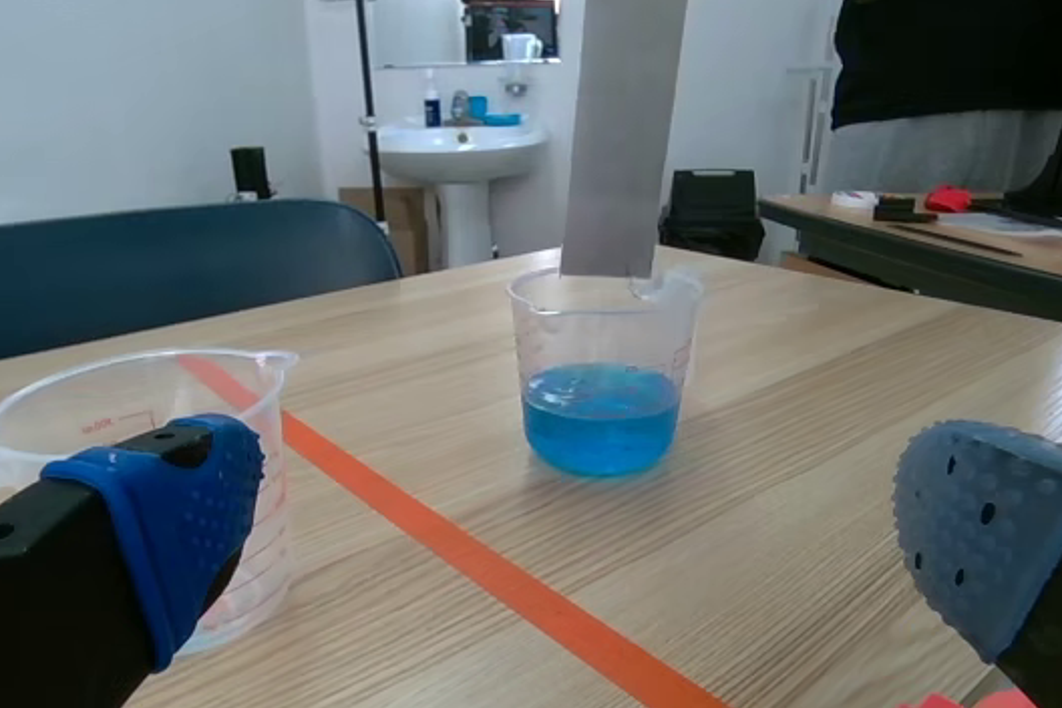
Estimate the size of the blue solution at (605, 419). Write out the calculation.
Physical size ~ 7.3 cm
Opposite edges: (525, 419), (676, 419)
Size in pixels = 676 - 525 = 151 px
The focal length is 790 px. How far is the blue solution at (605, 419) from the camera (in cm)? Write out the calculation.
Depth = focal length * physical size / size in pixels = 790 * 7.3 / 151 = 38.2 cm
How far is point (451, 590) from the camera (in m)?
0.308
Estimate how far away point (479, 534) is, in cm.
34.6
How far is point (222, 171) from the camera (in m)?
2.347
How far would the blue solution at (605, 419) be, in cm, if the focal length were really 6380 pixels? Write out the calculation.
Depth = focal length * physical size / size in pixels = 6380 * 7.3 / 151 = 308.4 cm
